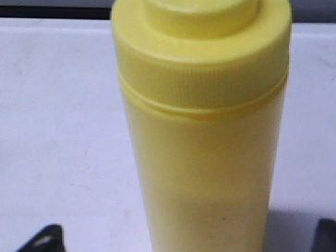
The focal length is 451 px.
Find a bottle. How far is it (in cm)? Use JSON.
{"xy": [203, 134], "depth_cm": 14.3}
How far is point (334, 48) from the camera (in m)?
0.39
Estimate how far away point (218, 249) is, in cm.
19.8
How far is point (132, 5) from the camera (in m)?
0.14
